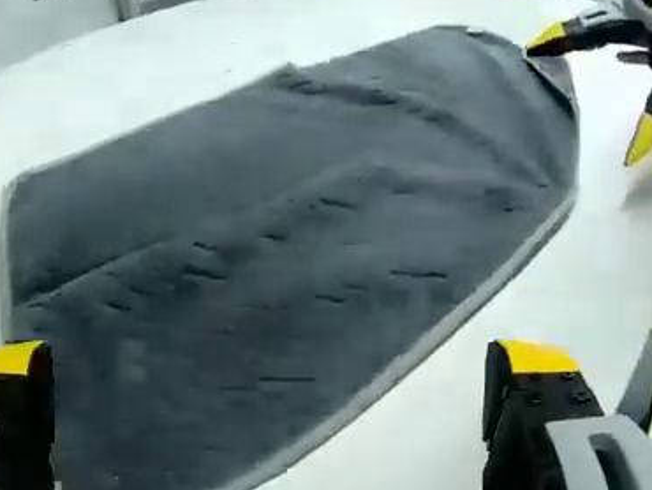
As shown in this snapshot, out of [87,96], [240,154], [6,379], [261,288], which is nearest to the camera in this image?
[6,379]

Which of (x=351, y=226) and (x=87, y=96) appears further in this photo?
(x=87, y=96)

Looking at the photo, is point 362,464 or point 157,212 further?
point 157,212

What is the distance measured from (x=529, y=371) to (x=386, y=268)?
0.406ft

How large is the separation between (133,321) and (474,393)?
0.585 feet

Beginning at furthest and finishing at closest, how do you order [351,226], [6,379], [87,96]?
[87,96]
[351,226]
[6,379]

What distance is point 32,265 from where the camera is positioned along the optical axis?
8.01 inches

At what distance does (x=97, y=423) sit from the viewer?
14.2 cm

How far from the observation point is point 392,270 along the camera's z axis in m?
0.209

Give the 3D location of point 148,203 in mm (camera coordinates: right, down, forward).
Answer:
(-127, -28, 247)

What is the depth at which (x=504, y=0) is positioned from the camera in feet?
2.721

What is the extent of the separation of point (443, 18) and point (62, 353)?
2.542 ft

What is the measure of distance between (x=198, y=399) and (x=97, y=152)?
0.256 m

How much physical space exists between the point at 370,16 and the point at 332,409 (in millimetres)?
680

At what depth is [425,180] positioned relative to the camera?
0.265 metres

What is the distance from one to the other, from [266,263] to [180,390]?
8.6 cm

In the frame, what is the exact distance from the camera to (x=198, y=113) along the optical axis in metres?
0.334

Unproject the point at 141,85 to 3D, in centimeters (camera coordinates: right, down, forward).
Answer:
(-24.3, -20.9, 42.1)

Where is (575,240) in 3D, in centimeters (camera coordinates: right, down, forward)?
(18.0, 0.5, 22.5)

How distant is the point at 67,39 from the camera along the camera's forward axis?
1787 mm

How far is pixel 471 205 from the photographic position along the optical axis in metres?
0.246

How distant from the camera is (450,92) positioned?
0.365 m

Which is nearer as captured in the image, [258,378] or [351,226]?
[258,378]
